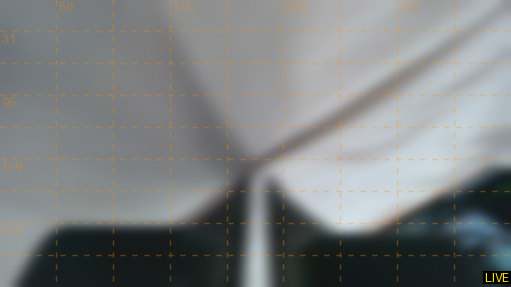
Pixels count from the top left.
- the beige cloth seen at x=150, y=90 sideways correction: left: 3.8 centimetres
